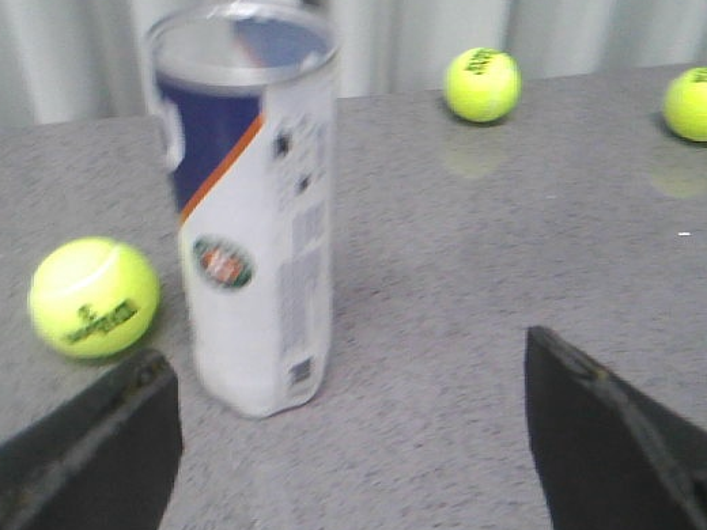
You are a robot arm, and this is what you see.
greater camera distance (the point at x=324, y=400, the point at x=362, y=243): point at x=362, y=243
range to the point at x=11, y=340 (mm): 398
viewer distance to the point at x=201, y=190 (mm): 261
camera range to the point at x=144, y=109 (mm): 615
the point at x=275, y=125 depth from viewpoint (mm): 239
